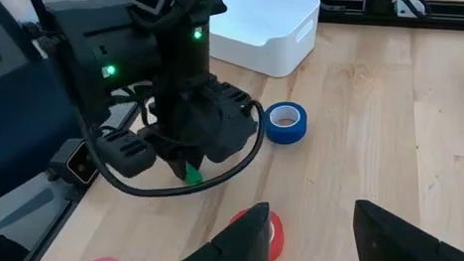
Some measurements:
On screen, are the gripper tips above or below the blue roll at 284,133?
below
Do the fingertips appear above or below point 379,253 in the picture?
above
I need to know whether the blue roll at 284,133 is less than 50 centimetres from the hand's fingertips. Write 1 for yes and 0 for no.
1
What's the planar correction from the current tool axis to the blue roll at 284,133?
0.5 centimetres to the left / 6.5 centimetres down
